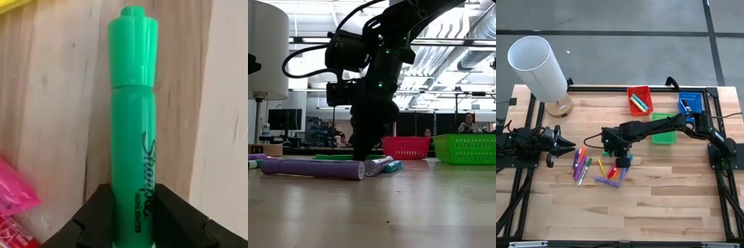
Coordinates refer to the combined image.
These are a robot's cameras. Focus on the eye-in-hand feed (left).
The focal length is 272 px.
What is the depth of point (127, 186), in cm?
8.5
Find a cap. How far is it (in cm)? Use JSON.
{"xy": [133, 42], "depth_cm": 8.2}
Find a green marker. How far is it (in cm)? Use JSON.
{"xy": [133, 108], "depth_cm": 8.3}
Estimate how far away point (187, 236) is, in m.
0.067
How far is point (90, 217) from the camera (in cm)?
7.7
